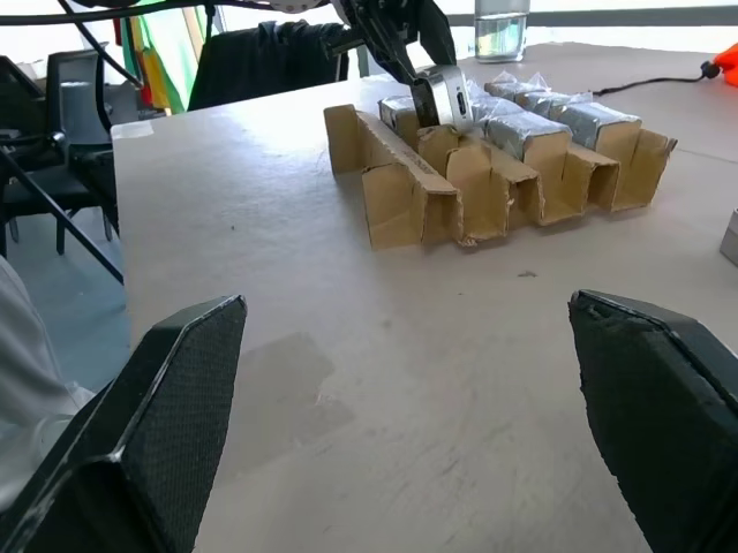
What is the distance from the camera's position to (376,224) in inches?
9.82

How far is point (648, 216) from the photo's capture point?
258 millimetres

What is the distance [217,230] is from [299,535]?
21.5cm

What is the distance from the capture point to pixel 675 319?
0.074m

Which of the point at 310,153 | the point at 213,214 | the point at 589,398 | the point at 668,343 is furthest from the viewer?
the point at 310,153

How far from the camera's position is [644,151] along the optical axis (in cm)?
25.4

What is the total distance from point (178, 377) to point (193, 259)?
0.214 metres

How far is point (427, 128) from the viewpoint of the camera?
282 millimetres

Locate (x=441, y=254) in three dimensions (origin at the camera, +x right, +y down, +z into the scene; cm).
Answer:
(4.1, -1.1, 24.7)

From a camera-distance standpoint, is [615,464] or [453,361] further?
[453,361]

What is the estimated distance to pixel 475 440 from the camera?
0.145 meters

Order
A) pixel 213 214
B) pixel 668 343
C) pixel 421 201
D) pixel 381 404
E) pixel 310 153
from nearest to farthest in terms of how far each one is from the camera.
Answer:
1. pixel 668 343
2. pixel 381 404
3. pixel 421 201
4. pixel 213 214
5. pixel 310 153

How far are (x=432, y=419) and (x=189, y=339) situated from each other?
10.3 centimetres

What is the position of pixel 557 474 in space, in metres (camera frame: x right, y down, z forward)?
(0.056, 0.059, 0.132)

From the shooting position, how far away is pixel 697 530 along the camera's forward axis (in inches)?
2.43

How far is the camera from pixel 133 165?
0.440m

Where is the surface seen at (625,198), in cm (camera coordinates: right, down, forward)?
(15.1, -4.4, 26.2)

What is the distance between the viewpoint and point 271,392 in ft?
0.563

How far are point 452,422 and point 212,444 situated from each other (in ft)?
0.307

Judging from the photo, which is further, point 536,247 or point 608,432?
point 536,247

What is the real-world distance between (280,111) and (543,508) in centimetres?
54.8

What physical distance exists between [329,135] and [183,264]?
0.151 meters

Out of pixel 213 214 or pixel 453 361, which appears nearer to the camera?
pixel 453 361
